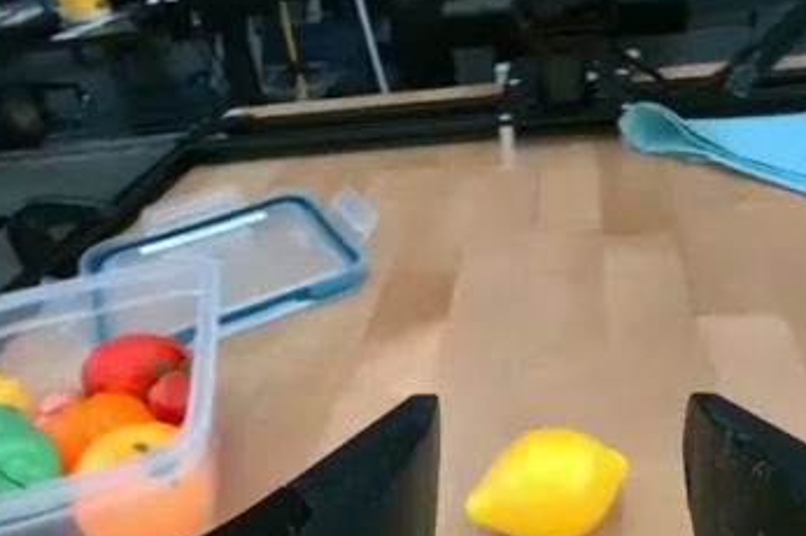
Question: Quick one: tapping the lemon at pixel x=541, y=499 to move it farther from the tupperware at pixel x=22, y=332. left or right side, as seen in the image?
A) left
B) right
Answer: A

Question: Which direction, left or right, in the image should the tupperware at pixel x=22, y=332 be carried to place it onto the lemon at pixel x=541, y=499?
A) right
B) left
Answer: A

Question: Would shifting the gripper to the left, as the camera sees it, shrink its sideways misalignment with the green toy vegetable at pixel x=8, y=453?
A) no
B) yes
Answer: B

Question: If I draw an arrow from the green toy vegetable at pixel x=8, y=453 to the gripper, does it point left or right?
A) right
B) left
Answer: A

